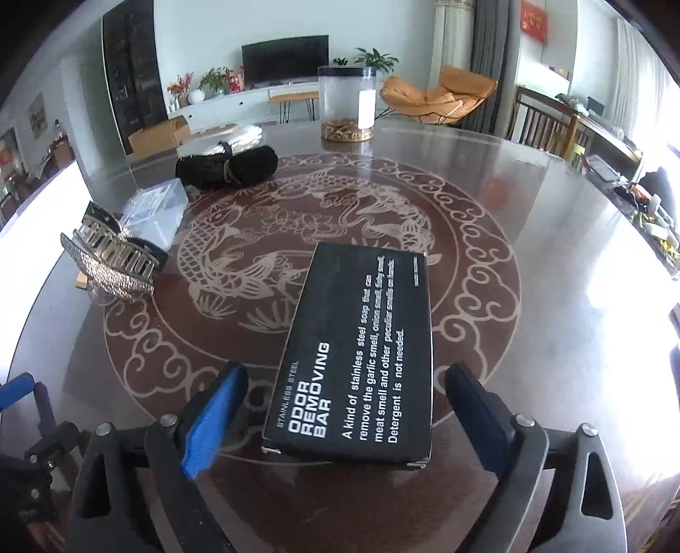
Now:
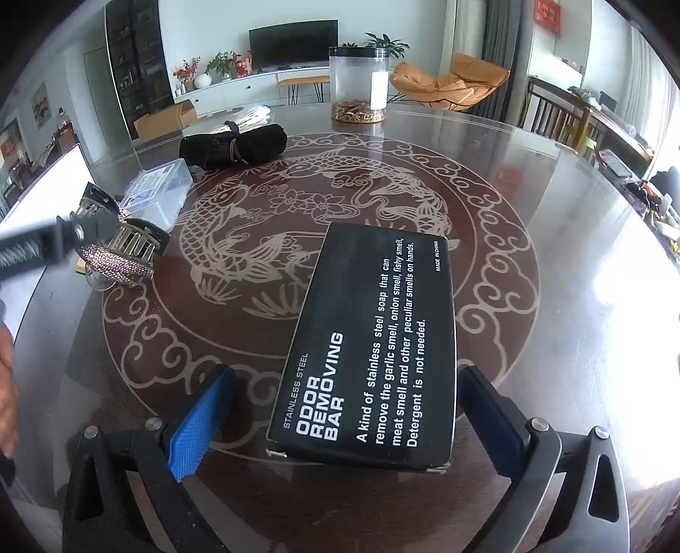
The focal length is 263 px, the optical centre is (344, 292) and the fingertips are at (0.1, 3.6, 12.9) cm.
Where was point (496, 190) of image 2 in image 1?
[479, 204]
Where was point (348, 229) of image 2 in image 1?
[333, 249]
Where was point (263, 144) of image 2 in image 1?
[255, 166]
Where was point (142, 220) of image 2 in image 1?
[141, 239]
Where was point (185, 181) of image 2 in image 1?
[182, 200]
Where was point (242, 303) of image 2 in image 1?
[237, 318]
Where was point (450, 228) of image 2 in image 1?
[433, 243]
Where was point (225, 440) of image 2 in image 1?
[224, 444]
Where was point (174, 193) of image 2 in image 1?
[171, 212]
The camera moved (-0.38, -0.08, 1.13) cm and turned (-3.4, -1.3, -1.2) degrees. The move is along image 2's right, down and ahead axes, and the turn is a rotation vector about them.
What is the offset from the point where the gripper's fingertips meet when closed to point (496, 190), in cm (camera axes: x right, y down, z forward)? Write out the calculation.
Same point in image 1: (479, 204)
Lens distortion: too large to triangulate
Depth by eye ~ 22.1 cm
Right of the camera ~ 15.6 cm
Down from the camera ~ -10.4 cm
Offset = (right, down, depth) - fingertips = (15.6, -10.4, 22.1) - (0.1, 3.6, 12.9) = (15.5, -14.0, 9.2) cm
Would the fingertips close on that exact spot? no
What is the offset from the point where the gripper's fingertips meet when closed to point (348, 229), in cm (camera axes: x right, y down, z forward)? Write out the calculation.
Same point in image 1: (333, 249)
Lens distortion: small
With the camera's turn undone = (333, 249) rotated by (3.4, 1.3, 1.2) degrees = (340, 233)
Shift in x = 340 - 348 = -8 px, too small to triangulate
Depth by eye ~ 13.5 cm
Right of the camera = (x - centre x) * depth / focal length = (348 - 344) * 13.5 / 263 = 0.2 cm
Down from the camera = (y - centre y) * depth / focal length = (229 - 292) * 13.5 / 263 = -3.2 cm
Offset = (right, down, depth) - fingertips = (0.2, -3.2, 13.5) - (0.1, 3.6, 12.9) = (0.1, -6.8, 0.6) cm
Would the fingertips close on that exact spot? no
